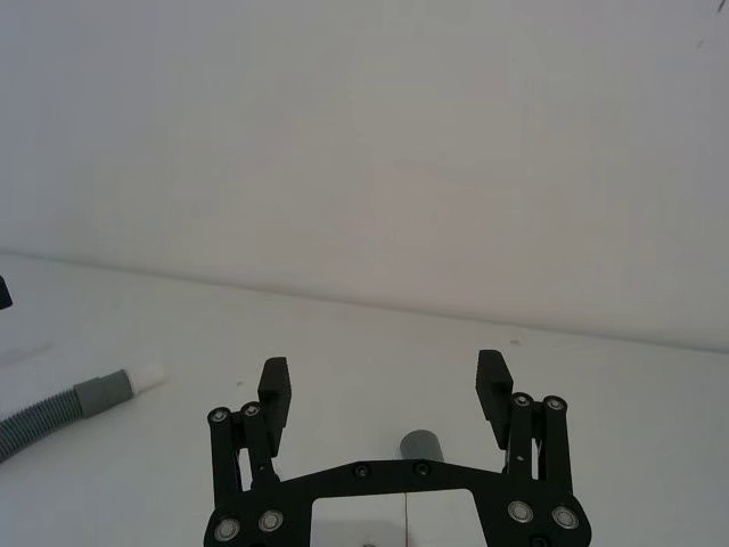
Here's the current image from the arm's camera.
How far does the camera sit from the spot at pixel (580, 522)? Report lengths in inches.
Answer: The depth of the spot at pixel (580, 522) is 4 inches.
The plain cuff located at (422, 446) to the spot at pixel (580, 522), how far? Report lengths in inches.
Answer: Straight-line distance, the plain cuff located at (422, 446) to the spot at pixel (580, 522): 8 inches.
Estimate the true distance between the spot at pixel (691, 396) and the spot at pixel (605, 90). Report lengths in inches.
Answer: The 3D distance between the spot at pixel (691, 396) and the spot at pixel (605, 90) comes to 11 inches.
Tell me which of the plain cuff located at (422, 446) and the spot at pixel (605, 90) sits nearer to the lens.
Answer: Weighing the plain cuff located at (422, 446) against the spot at pixel (605, 90) for camera distance, the nearer is the plain cuff located at (422, 446).
